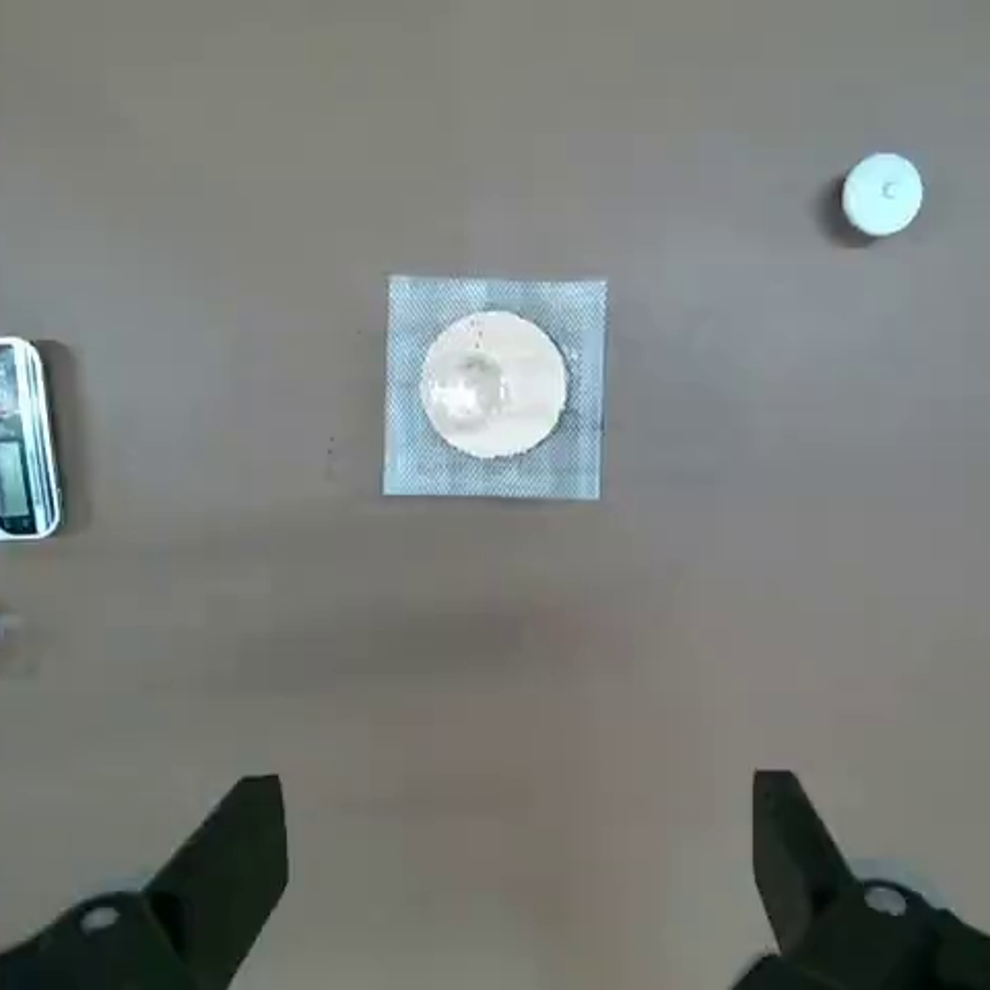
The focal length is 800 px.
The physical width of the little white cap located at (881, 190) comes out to 2.1 in.
